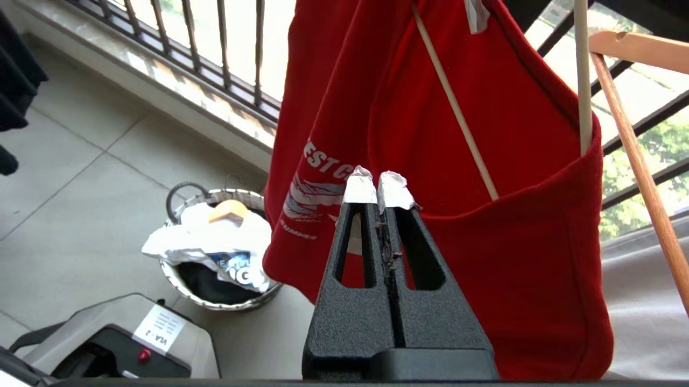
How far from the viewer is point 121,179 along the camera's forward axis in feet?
4.634

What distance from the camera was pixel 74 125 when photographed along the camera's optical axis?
4.827ft

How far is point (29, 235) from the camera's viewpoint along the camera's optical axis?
49.84 inches

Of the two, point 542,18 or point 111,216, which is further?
point 111,216

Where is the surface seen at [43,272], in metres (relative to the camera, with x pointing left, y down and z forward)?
(1.084, 0.272, 1.223)

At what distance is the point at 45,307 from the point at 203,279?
0.667 m

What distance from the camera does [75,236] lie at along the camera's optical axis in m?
1.292

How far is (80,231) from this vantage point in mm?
1302

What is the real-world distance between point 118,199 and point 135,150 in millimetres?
229

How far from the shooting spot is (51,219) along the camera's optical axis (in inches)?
51.26

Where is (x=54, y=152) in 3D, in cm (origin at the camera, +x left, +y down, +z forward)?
(120.5, -18.1, 140.9)

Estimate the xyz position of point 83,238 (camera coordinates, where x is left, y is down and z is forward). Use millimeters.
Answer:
(995, 158, 1294)

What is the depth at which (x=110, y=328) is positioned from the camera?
96.2cm

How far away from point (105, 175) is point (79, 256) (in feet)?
1.112

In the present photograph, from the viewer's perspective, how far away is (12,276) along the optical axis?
1.201 metres

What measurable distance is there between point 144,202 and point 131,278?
305mm

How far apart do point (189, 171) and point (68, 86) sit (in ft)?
2.310

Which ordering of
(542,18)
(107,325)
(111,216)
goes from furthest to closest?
1. (111,216)
2. (107,325)
3. (542,18)

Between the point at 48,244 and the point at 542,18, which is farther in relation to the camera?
the point at 48,244

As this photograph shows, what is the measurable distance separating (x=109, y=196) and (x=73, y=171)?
19.2 cm

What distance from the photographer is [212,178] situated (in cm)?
147.8

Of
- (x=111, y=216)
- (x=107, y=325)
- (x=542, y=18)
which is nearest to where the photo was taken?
(x=542, y=18)
